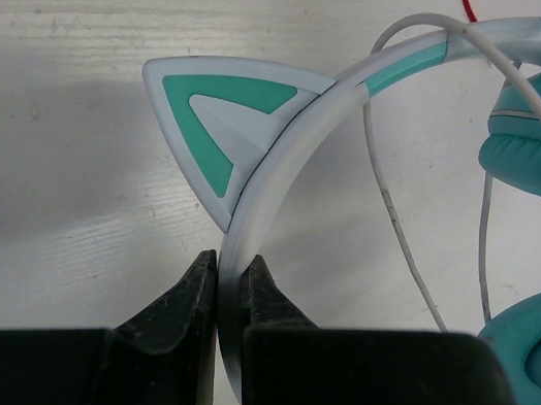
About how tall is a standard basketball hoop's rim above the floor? About 3 metres (10 feet).
What depth does the camera see pixel 24,54 at (cm)? 16.2
How far away from the viewer does the cat ear at 220,121 sit (cm)? 11.5
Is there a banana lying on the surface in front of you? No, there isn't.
State how much farther from the camera pixel 312,315 is than pixel 187,235. Measure in cm. 6.4
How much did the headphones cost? I can't tell their price from a photo.
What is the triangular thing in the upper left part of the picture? It's a white and teal cat-ear-shaped decoration attached to a curved headband.
